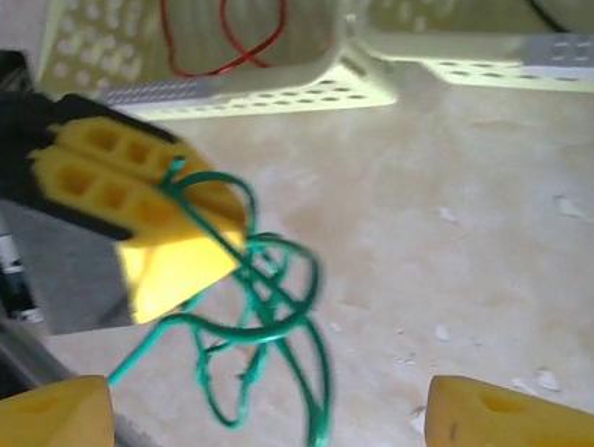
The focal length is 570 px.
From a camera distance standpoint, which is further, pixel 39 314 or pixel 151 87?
pixel 151 87

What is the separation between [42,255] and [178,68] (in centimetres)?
25.2

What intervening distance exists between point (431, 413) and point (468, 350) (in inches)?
7.04

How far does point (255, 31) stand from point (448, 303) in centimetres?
19.9

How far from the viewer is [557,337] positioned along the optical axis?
24.4 cm

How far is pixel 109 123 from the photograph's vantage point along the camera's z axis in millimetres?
178

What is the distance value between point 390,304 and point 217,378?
117 mm

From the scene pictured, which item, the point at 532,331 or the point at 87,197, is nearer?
the point at 87,197

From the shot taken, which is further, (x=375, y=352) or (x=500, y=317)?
(x=375, y=352)

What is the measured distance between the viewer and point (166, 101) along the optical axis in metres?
0.27

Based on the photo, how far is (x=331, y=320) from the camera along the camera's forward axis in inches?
11.81

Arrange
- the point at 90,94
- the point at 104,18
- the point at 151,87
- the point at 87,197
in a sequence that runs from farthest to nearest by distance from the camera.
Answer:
the point at 104,18 → the point at 90,94 → the point at 151,87 → the point at 87,197

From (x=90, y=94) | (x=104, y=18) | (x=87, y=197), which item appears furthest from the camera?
(x=104, y=18)

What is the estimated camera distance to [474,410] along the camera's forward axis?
80 millimetres

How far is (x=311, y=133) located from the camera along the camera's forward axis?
320mm

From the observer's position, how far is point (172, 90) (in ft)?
0.87

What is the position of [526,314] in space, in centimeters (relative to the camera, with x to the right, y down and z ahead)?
(9.8, 3.9, 25.1)

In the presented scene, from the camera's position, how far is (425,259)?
0.910 ft

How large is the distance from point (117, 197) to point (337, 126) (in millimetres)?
173

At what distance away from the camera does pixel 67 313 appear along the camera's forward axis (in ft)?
0.56

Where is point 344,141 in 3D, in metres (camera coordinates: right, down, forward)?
(0.025, -0.045, 0.308)

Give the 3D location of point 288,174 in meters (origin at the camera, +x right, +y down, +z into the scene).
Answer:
(-0.005, -0.028, 0.325)

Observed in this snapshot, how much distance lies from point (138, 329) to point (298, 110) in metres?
0.18
